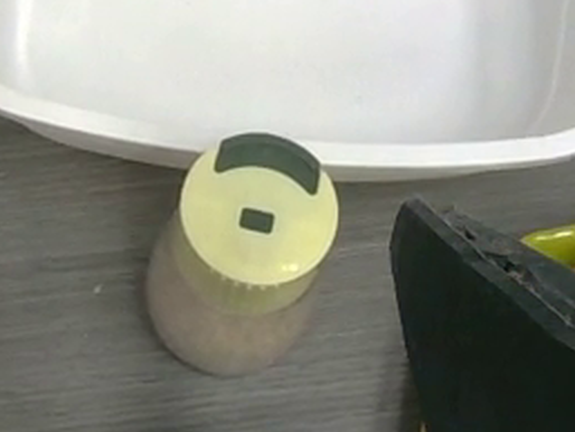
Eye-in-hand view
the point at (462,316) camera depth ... 12.8 centimeters
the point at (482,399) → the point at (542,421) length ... 1.5 centimeters
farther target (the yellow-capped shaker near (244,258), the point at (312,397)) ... the point at (312,397)
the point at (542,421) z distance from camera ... 10.7 centimeters
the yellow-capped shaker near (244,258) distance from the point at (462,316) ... 15.5 centimeters
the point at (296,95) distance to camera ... 41.5 centimeters
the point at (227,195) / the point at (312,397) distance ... 12.2 centimeters
